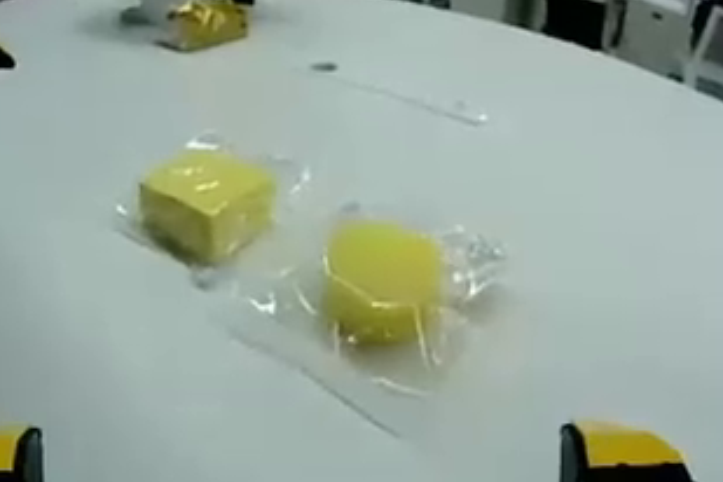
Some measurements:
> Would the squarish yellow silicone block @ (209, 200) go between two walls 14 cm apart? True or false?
True.
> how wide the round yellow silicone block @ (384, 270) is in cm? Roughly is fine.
7 cm.
